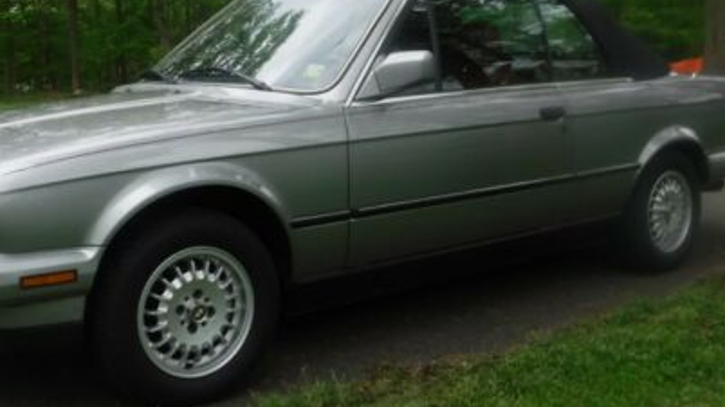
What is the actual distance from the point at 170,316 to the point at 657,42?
167 feet

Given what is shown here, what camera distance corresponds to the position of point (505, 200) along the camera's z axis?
4.64m

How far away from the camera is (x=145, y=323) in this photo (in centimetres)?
353

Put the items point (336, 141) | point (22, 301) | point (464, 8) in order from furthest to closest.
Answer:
point (464, 8) > point (336, 141) > point (22, 301)

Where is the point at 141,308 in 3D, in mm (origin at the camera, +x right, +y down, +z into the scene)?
(-784, 374, 3443)

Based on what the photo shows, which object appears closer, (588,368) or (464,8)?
(588,368)

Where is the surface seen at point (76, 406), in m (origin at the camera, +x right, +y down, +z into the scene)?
(-1.08, 0.77, 3.68)

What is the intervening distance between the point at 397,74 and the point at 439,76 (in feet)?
1.39

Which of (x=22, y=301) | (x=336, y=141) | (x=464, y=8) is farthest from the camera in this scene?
(x=464, y=8)

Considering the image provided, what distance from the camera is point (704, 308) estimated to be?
422 cm

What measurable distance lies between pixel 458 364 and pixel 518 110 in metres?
1.49

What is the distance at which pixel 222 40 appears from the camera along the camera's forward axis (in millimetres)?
4803

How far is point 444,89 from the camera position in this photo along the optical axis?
4440 mm

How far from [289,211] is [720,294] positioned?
2068mm

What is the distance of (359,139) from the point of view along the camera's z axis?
401 centimetres

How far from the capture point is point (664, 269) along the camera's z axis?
18.2ft

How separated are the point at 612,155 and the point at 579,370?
1965mm

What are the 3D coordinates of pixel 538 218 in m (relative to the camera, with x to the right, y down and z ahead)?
(0.86, 0.07, 4.85)

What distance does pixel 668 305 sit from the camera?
173 inches

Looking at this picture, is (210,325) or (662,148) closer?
(210,325)

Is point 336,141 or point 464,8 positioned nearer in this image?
point 336,141

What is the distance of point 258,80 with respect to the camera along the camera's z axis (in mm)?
4256

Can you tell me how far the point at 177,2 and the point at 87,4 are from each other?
4872mm
